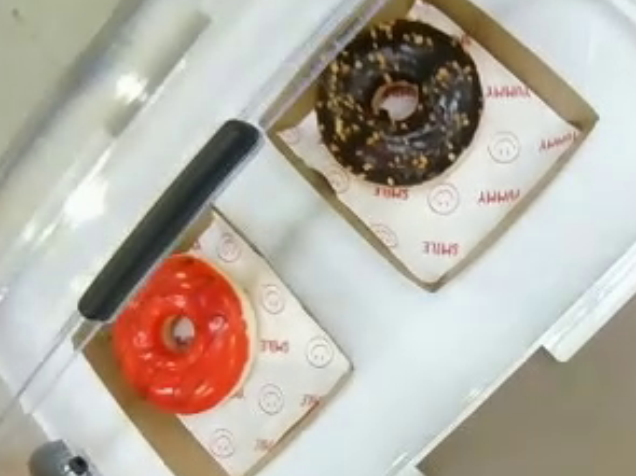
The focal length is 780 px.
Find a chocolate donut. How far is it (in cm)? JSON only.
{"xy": [404, 61], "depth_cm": 41.2}
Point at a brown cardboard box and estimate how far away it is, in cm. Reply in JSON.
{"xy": [462, 11], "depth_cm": 41.0}
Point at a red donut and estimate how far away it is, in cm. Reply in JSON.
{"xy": [184, 334], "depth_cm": 46.3}
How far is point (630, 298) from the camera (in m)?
0.420
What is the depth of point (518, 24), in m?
0.417
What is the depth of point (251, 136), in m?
0.261
